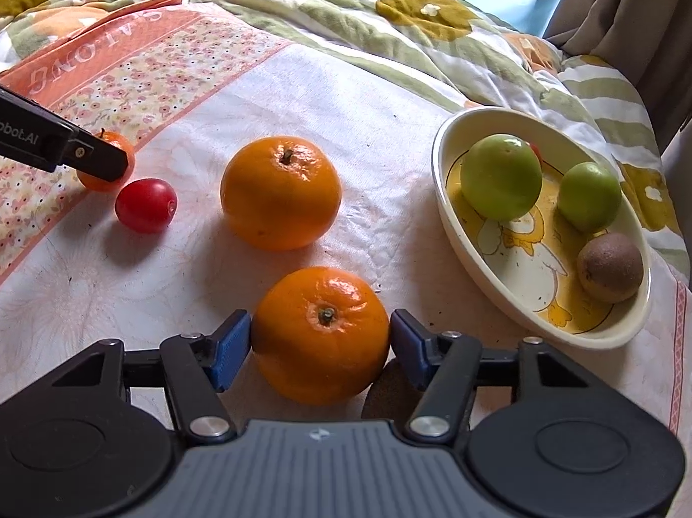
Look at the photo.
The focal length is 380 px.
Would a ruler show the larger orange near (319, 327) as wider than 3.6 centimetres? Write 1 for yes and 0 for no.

1

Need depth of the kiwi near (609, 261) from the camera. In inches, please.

7.3 inches

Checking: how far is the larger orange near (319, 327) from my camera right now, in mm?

118 millimetres

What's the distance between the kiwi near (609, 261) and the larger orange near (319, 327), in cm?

19.8 centimetres

